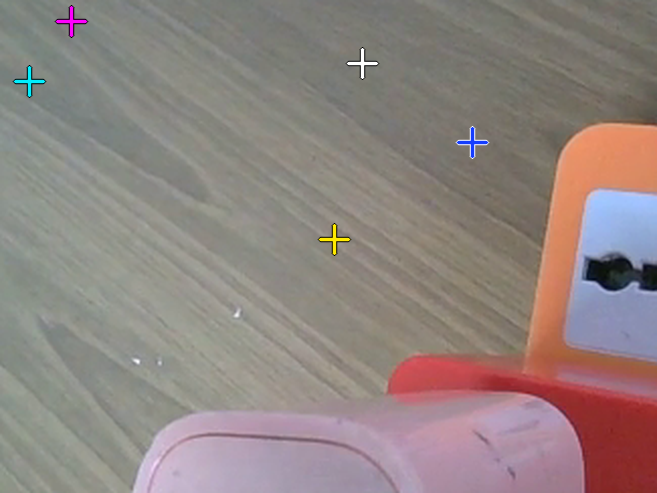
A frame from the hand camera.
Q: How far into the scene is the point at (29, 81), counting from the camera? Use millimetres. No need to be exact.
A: The point at (29, 81) sits about 294 mm away.
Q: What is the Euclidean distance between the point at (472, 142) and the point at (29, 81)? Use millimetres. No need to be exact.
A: I get 168 mm.
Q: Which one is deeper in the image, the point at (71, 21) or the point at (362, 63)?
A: Probably the point at (71, 21).
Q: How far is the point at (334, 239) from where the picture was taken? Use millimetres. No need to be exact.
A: The depth is 227 mm.
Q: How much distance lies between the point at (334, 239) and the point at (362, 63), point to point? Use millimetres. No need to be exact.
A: About 50 mm, straight-line.
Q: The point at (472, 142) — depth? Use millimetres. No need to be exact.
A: 211 mm.
